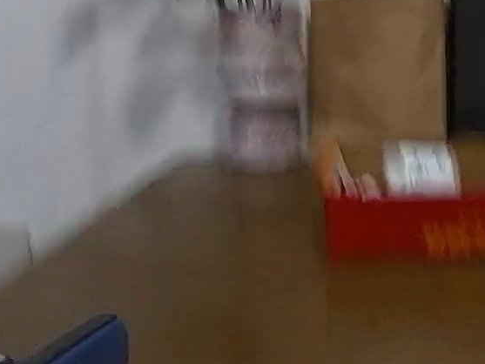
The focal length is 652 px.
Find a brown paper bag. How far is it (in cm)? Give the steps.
Position in the image: (380, 64)
Edge pixels: (309, 42), (445, 42)
Span in the image = 445 - 309 = 136 px
Physical span ≈ 21.0 cm
Depth = focal length * physical span / span in the image = 652 * 21.0 / 136 = 100.7 cm
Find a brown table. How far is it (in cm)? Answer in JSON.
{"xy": [252, 274], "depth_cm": 56.7}
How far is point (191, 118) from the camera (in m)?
1.092
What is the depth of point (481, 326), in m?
0.460
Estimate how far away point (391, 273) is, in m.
0.566
